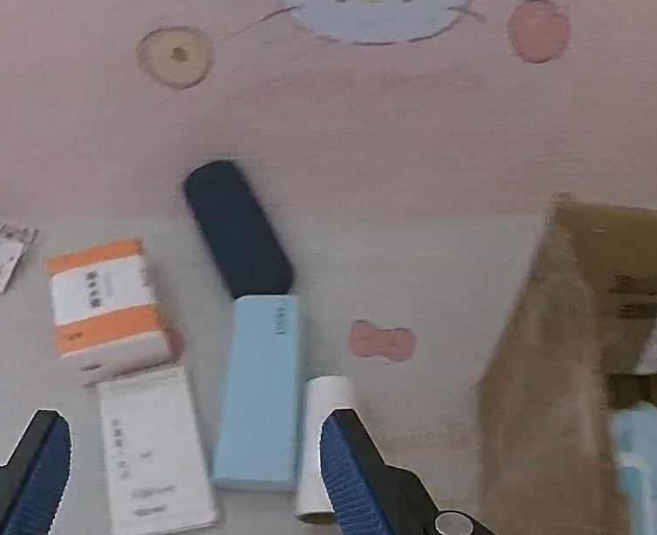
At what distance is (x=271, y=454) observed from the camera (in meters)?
0.35

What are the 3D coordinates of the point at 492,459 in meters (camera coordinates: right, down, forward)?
(0.122, 0.131, 0.348)

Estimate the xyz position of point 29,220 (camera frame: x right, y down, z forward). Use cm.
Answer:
(-32.1, -5.3, 51.2)

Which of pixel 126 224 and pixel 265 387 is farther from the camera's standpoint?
pixel 126 224

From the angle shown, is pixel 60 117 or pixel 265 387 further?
pixel 60 117

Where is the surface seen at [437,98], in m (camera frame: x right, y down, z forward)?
(0.112, -0.162, 0.501)

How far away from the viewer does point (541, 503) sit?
239 mm

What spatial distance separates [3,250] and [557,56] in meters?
0.60

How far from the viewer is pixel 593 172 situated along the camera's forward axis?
0.54m

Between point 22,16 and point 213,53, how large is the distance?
197 mm

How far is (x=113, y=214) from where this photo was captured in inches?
20.40

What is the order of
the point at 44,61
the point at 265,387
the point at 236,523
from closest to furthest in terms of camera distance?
the point at 236,523, the point at 265,387, the point at 44,61

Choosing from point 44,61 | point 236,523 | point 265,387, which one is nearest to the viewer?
point 236,523

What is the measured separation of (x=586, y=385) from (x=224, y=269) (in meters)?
0.33

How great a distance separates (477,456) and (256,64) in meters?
0.39

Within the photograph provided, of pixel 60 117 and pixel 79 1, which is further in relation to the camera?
pixel 60 117

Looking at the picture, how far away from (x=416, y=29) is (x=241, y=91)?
17.8 cm

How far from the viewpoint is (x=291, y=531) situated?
13.50 inches

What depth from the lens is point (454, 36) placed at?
469 mm

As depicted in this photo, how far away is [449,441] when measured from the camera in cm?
39.3

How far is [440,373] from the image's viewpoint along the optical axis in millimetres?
431

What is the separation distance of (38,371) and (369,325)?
290 mm

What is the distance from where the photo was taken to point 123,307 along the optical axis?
39.8 centimetres
